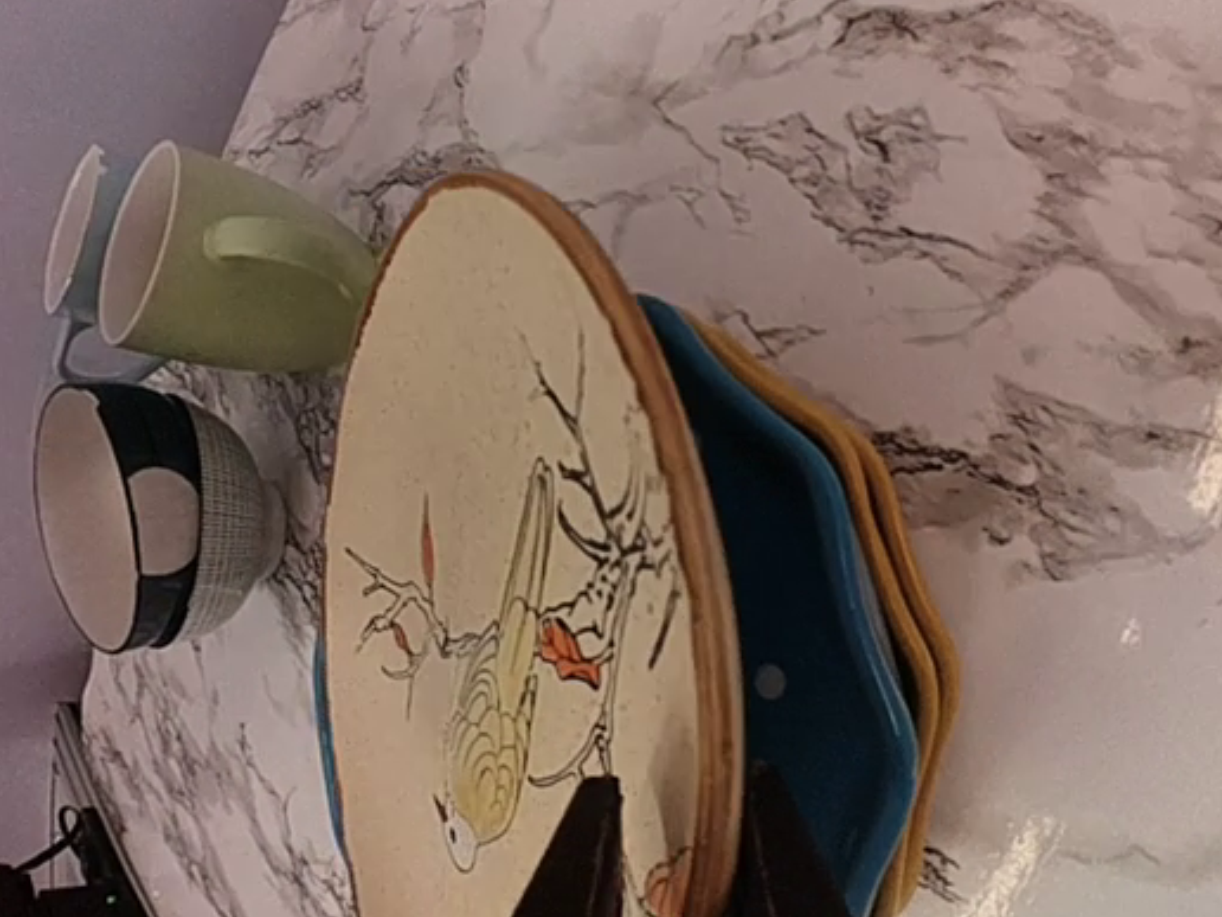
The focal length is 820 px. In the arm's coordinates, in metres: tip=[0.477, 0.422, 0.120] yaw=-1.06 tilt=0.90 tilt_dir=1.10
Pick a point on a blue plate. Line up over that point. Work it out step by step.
Blue plate: pixel (825, 709)
Where the gripper would land: (664, 809)
Gap right in the picture ~ 0.006 m
Gap up in the picture ~ 0.008 m
Picture right, in the arm's axes = (cos(yaw), sin(yaw)) = (cos(-1.06), sin(-1.06)) = (0.489, -0.872)
Picture up, in the arm's axes = (-sin(yaw), cos(yaw)) = (0.872, 0.489)
Move = gap right * picture right + gap up * picture up = 0.006 * (0.489, -0.872) + 0.008 * (0.872, 0.489) = (0.010, -0.001) m
Target = tip + move = (0.477, 0.422) + (0.010, -0.001) = (0.487, 0.421) m
Distance to move = sqrt(0.010**2 + (-0.001)**2) = 0.010 m
Already lined up (within 0.02 m)? 0.010 < 0.02, so yes
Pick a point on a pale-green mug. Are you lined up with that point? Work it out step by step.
Pale-green mug: pixel (226, 271)
Where the gripper would land: (664, 809)
Gap right in the picture ~ -0.202 m
Gap up in the picture ~ 0.135 m
Picture right, in the arm's axes = (cos(yaw), sin(yaw)) = (cos(-1.06), sin(-1.06)) = (0.489, -0.872)
Picture up, in the arm's axes = (-sin(yaw), cos(yaw)) = (0.872, 0.489)
Move = gap right * picture right + gap up * picture up = -0.202 * (0.489, -0.872) + 0.135 * (0.872, 0.489) = (0.019, 0.242) m
Target = tip + move = (0.477, 0.422) + (0.019, 0.242) = (0.496, 0.664) m
Distance to move = sqrt(0.019**2 + 0.242**2) = 0.243 m
Lined up (within 0.02 m)? 0.243 >= 0.02, so no
